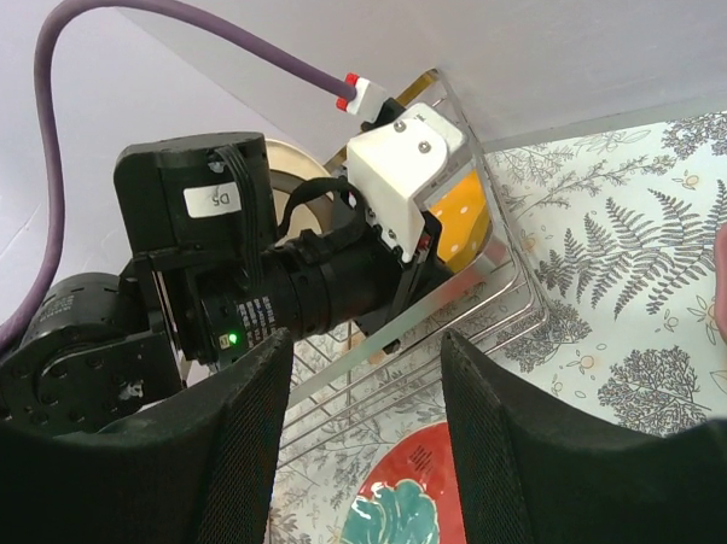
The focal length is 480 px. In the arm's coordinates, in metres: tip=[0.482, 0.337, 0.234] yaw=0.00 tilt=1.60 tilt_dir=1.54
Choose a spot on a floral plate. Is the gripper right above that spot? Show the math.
Floral plate: at (402, 519)
Where the gripper would land: (646, 495)
Offset right in the picture ≈ -0.168 m
Offset up in the picture ≈ 0.018 m (as if seen from straight overhead; perspective puts the point's pixel below the landing spot)
Picture right, in the arm's axes = (cos(yaw), sin(yaw)) = (cos(0.00), sin(0.00)) = (1.000, 0.000)
Picture up, in the arm's axes = (-sin(yaw), cos(yaw)) = (0.000, 1.000)
Move = offset right × picture right + offset up × picture up = -0.168 × (1.000, 0.000) + 0.018 × (0.000, 1.000) = (-0.168, 0.018) m
New position = tip + move = (0.482, 0.337) + (-0.168, 0.018) = (0.314, 0.355) m
Length of the move = √((-0.168)² + 0.018²) = 0.169 m
Lined up (within 0.02 m)? 0.169 ≥ 0.02, so no
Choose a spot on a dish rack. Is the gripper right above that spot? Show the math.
Dish rack: at (382, 380)
Where the gripper would land: (646, 495)
Offset right in the picture ≈ -0.197 m
Offset up in the picture ≈ 0.151 m
Picture right, in the arm's axes = (cos(yaw), sin(yaw)) = (cos(0.00), sin(0.00)) = (1.000, 0.000)
Picture up, in the arm's axes = (-sin(yaw), cos(yaw)) = (0.000, 1.000)
Move = offset right × picture right + offset up × picture up = -0.197 × (1.000, 0.000) + 0.151 × (0.000, 1.000) = (-0.197, 0.151) m
New position = tip + move = (0.482, 0.337) + (-0.197, 0.151) = (0.285, 0.488) m
Length of the move = √((-0.197)² + 0.151²) = 0.248 m
Lined up (within 0.02 m)? 0.248 ≥ 0.02, so no
